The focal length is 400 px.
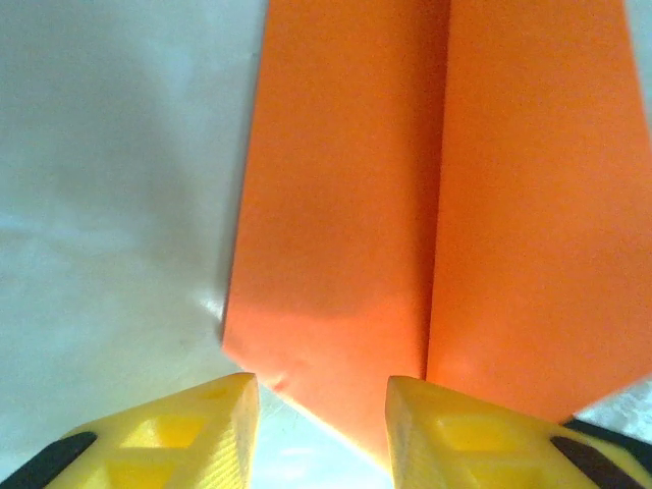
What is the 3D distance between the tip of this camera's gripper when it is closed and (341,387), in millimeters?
22

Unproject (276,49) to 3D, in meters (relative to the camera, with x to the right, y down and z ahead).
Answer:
(-0.007, -0.035, 0.069)

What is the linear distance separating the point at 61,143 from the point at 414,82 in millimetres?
67

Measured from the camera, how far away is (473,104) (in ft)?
0.29

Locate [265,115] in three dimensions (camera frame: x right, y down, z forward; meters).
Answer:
(-0.010, -0.024, 0.073)

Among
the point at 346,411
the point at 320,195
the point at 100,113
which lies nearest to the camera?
the point at 100,113

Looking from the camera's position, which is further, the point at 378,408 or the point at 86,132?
the point at 378,408

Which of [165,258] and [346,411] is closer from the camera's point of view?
[165,258]

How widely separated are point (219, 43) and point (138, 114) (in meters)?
0.02

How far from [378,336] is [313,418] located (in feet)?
0.11

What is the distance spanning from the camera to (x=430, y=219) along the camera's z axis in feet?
0.33

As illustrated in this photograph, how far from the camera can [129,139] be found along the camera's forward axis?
0.07 metres

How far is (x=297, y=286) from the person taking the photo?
0.09m

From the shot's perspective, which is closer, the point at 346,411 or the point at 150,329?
the point at 150,329

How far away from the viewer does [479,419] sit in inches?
2.75

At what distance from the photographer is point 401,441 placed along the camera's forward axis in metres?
0.08

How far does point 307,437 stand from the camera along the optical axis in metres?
0.12

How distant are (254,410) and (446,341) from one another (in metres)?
0.06

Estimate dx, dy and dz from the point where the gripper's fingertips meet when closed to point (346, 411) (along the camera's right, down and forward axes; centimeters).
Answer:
(0.8, 1.5, 2.7)

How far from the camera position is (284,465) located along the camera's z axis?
123 mm

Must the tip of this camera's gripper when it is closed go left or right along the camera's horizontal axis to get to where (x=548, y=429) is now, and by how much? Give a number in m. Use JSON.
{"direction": "right", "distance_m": 0.037}

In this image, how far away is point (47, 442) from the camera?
0.265 feet

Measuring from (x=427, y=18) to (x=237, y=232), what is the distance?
0.06 meters

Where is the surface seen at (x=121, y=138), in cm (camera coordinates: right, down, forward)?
(-3.2, -1.8, 6.4)

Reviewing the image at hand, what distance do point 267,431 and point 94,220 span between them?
76 mm

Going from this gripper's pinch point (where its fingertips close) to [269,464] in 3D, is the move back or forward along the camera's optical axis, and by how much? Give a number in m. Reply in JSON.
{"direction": "forward", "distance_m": 0.026}

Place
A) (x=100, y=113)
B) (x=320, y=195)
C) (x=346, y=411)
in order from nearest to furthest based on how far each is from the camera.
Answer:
(x=100, y=113)
(x=320, y=195)
(x=346, y=411)
